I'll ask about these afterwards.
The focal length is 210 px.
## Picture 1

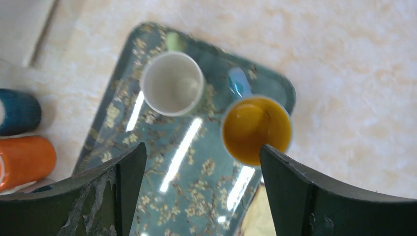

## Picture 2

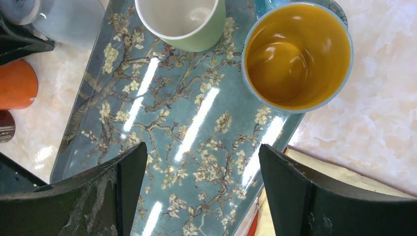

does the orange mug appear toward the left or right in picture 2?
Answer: Left
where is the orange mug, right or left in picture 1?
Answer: Left
